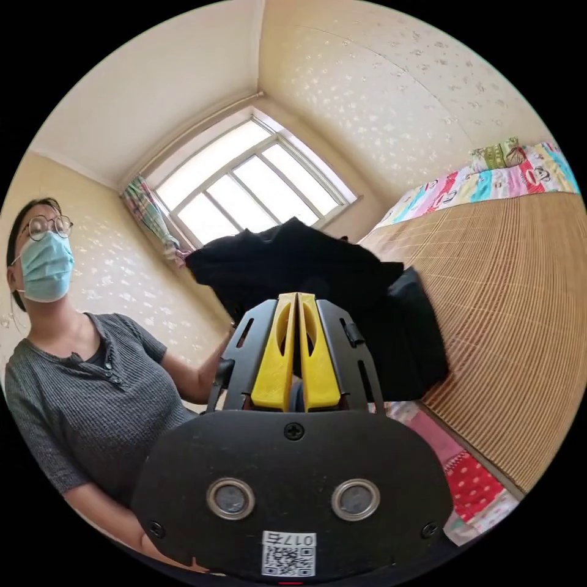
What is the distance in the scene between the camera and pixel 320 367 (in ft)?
0.233

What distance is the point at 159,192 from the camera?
1714 millimetres

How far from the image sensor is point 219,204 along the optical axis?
6.027 feet

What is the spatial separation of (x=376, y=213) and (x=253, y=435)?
7.657ft

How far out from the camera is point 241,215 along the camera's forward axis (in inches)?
75.08

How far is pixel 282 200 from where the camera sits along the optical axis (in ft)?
6.370

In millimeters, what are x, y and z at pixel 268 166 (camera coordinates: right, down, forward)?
(-332, -1758, 1844)

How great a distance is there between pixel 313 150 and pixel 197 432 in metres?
2.489

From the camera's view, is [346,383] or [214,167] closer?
[346,383]

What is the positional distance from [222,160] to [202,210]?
789 mm

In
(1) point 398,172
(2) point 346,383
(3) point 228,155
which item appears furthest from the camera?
(3) point 228,155

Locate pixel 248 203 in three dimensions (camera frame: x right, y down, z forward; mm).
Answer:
(-563, -1192, 1897)

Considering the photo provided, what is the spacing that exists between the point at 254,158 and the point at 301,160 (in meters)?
0.634

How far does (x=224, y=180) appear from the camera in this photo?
71.50 inches

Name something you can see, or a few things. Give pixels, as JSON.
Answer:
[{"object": "bright patterned sheet", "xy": [489, 177]}, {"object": "black long-sleeved garment", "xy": [318, 275]}, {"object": "woven straw bed mat", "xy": [520, 318]}]

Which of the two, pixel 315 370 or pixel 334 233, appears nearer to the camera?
pixel 315 370

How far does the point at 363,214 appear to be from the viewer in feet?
5.997

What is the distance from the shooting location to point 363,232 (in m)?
1.873
